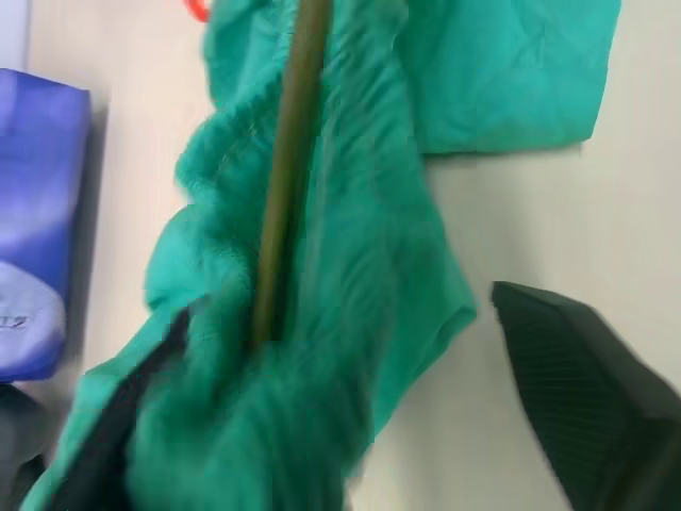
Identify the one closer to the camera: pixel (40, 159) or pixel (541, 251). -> Pixel (541, 251).
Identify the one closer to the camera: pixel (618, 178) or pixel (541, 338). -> Pixel (541, 338).
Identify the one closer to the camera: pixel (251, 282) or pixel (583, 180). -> Pixel (251, 282).
